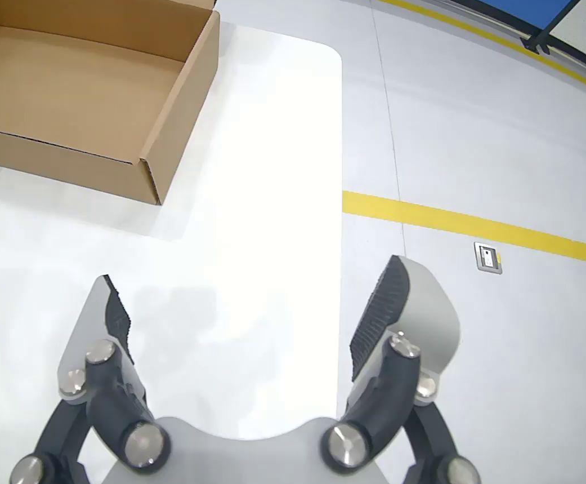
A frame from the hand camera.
**what is distance of the spot at pixel [85, 144] to the camera
(a) 25.4 cm
(b) 46.6 cm**
a

**Estimate, in the real 3D scene, the distance from the spot at pixel [550, 204] to the spot at pixel [379, 314].
(a) 160.2 cm
(b) 310.0 cm
(c) 82.7 cm
(d) 42.7 cm**
a

**Camera-wise, the spot at pixel [506, 232] or the spot at pixel [188, 479], which is closer?
(a) the spot at pixel [188, 479]
(b) the spot at pixel [506, 232]**
a

**What's the depth to the spot at pixel [31, 142]?
(a) 35.9 cm
(b) 19.1 cm**
b

